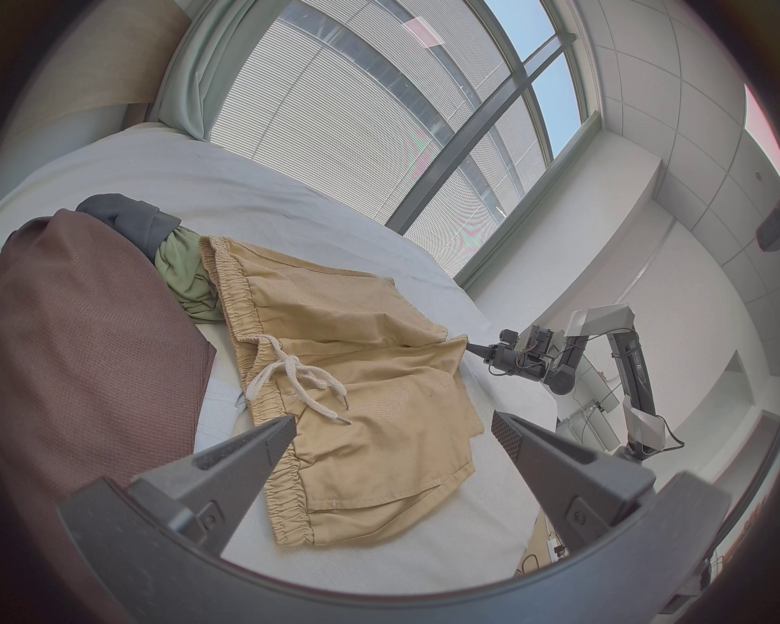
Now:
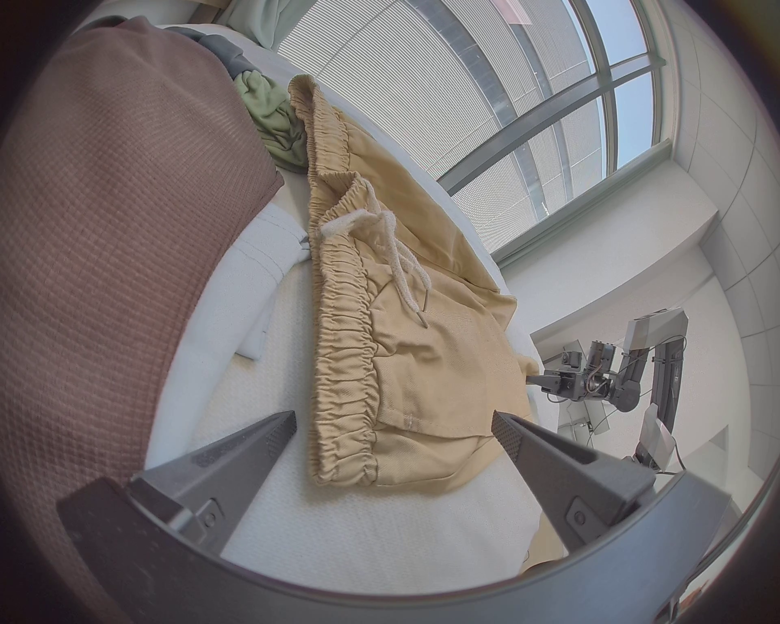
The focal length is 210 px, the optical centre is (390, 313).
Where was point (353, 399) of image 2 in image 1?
[288, 500]
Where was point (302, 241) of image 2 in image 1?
[239, 399]
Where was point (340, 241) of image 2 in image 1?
[263, 392]
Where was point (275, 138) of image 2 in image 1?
[201, 303]
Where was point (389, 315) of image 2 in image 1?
[309, 434]
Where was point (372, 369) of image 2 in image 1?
[298, 479]
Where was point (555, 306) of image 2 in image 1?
[535, 302]
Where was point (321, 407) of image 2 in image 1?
[269, 508]
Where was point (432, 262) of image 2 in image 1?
[360, 351]
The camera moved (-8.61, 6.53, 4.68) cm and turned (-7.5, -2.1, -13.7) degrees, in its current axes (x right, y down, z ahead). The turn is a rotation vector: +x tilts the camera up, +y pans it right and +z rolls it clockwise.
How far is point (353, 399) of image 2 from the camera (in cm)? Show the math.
Same point in image 1: (288, 500)
Lens distortion: too large to triangulate
Estimated depth ≈ 8.8 cm
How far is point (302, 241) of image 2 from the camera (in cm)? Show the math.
Same point in image 1: (239, 399)
Lens distortion: too large to triangulate
Estimated depth ≈ 11.5 cm
